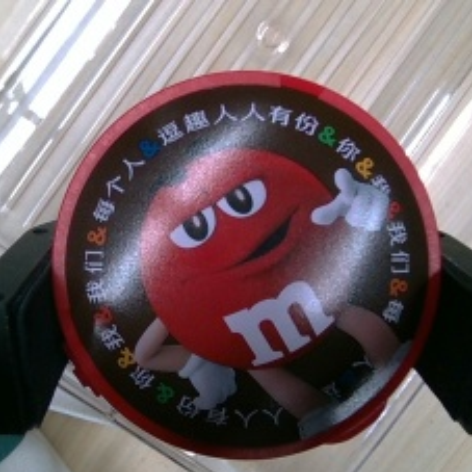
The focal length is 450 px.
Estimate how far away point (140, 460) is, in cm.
18.5
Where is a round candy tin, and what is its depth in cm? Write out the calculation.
Position in the image: (248, 240)
Opposite edges: (247, 71), (247, 456)
Span in pixels = 456 - 71 = 385 px
Real span ≈ 6.4 cm
Depth = focal length × real span / span in pixels = 450 × 6.4 / 385 = 7.5 cm
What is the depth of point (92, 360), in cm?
7.6
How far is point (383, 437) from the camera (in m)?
0.19
